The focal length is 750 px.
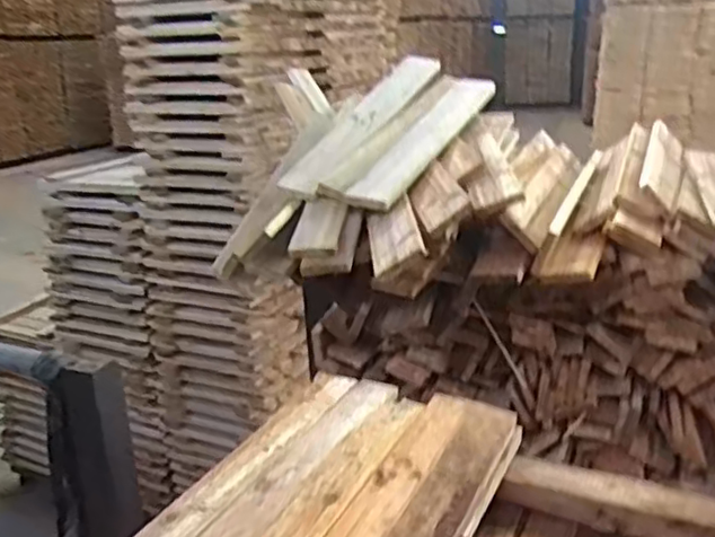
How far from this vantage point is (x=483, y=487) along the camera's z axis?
587 mm

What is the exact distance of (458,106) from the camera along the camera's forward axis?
4.497 ft

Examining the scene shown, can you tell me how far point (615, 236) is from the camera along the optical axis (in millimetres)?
1127

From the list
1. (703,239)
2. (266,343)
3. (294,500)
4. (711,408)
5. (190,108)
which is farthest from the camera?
(266,343)

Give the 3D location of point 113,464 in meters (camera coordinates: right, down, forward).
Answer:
(-0.329, 0.263, 1.007)

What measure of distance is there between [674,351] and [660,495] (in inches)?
25.73

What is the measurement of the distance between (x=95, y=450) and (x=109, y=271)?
1862 mm

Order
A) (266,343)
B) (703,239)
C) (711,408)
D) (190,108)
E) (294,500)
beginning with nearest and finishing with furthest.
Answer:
(294,500) < (703,239) < (711,408) < (190,108) < (266,343)

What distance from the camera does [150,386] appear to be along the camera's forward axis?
2.750m

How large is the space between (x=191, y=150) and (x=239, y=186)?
0.203 m

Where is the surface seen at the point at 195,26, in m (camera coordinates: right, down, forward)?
(-0.480, -0.718, 2.221)

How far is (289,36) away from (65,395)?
1656 millimetres

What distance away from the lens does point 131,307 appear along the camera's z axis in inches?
108.14

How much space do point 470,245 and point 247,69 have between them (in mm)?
1181

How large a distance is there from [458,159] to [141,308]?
5.973ft

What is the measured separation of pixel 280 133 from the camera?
2.393m

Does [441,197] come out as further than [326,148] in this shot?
No

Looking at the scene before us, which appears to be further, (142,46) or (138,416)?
(138,416)

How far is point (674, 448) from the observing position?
49.89 inches

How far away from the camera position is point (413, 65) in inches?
58.66

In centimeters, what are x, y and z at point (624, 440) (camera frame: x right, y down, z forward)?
(45.7, 29.5, 128.2)

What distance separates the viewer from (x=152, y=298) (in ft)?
9.074

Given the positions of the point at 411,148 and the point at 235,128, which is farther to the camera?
the point at 235,128
